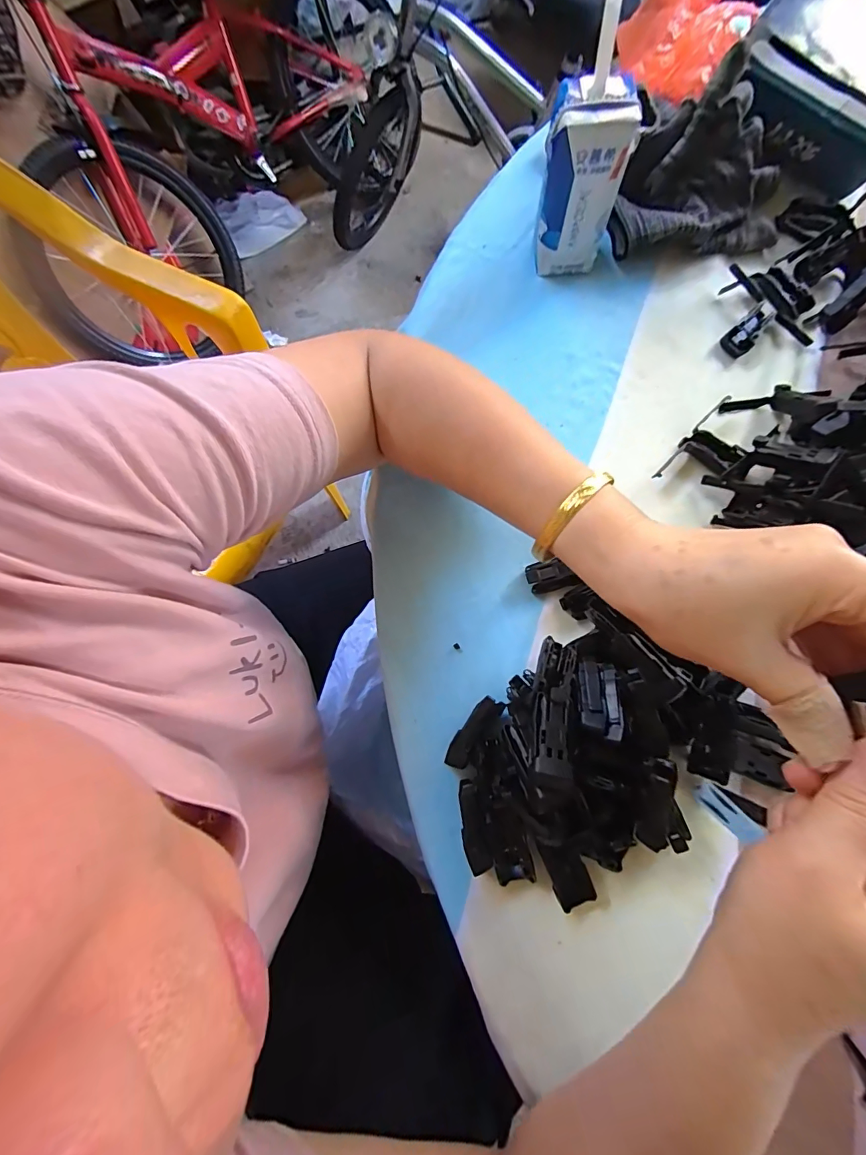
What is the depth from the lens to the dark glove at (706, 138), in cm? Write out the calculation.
Edges: (756, 24), (756, 252)
Real size across the line of sight ≈ 17.2 cm
Size in pixels = 252 - 24 = 228 px
Focal length ≈ 440 px
Depth = focal length * real size / size in pixels = 440 * 17.2 / 228 = 33.2 cm
